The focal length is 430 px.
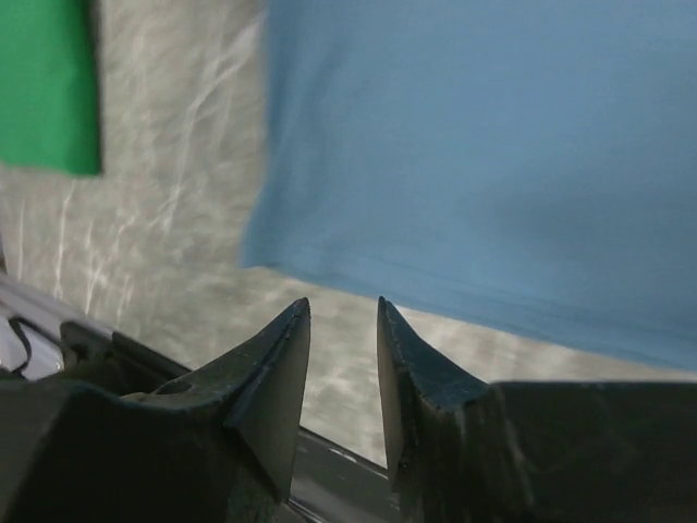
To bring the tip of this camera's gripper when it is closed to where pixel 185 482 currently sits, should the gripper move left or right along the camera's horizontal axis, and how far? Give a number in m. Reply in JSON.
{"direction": "left", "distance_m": 0.017}

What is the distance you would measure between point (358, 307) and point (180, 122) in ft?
0.634

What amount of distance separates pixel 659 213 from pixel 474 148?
86 mm

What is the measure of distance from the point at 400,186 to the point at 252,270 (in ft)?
0.433

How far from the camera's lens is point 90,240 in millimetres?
410

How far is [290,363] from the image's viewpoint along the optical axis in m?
0.113

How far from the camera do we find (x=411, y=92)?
0.225 metres

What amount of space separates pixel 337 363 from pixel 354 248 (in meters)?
0.081

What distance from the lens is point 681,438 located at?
0.031 m

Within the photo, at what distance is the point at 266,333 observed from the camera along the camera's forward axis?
11.2 cm

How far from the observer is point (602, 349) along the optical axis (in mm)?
203

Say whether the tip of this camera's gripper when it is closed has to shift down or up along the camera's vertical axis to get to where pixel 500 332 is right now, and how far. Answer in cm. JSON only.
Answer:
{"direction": "down", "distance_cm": 2.1}

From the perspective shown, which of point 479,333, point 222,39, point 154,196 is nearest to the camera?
point 479,333

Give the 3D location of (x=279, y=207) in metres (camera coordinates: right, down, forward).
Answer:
(-0.052, -0.034, 0.285)

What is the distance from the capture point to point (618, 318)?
197mm

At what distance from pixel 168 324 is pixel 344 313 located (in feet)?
0.616

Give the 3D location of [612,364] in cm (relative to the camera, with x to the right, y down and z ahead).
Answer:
(12.2, 5.0, 20.2)

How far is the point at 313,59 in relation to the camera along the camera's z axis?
9.85 inches

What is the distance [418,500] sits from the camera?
0.228 feet

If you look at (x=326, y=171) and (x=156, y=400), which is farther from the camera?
(x=326, y=171)

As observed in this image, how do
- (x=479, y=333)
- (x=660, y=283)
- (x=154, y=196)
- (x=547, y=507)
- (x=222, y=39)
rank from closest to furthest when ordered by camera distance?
(x=547, y=507) → (x=660, y=283) → (x=479, y=333) → (x=222, y=39) → (x=154, y=196)

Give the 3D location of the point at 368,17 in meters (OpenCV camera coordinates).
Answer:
(0.006, -0.130, 0.228)

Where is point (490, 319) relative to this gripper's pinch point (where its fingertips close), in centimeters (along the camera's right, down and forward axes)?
(7.6, 1.4, 7.9)

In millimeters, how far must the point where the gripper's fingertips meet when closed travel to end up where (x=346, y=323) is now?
129

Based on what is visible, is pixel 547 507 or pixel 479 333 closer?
pixel 547 507

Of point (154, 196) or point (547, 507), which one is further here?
point (154, 196)

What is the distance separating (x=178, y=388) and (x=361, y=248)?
0.621 ft
